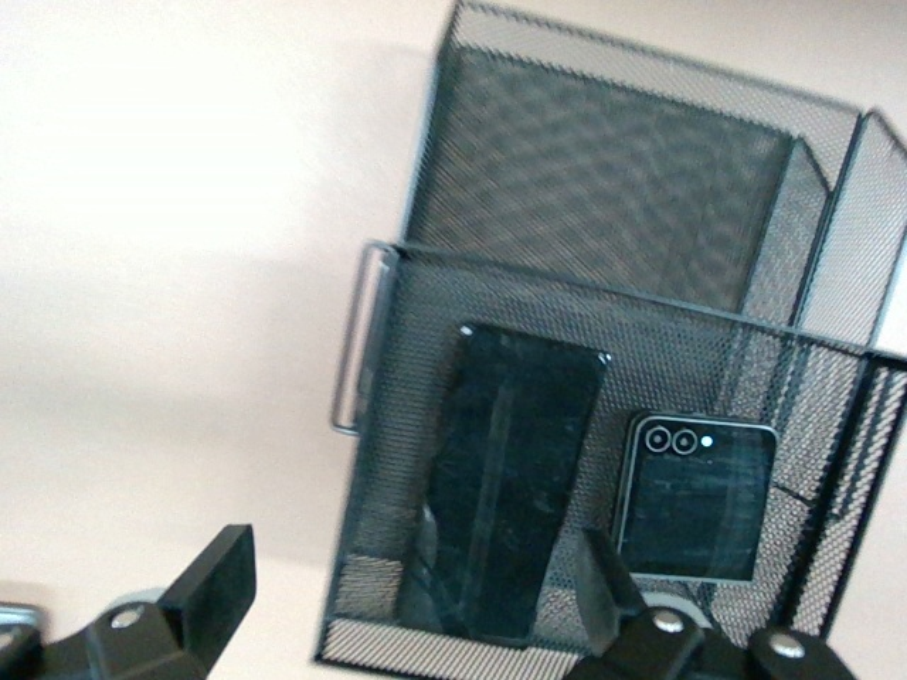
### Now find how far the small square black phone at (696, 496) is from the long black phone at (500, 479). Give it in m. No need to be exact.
0.09 m

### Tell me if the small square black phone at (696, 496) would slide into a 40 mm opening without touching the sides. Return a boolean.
false

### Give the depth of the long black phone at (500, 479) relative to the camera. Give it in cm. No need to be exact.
26 cm

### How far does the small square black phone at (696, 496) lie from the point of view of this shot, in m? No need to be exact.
0.26 m

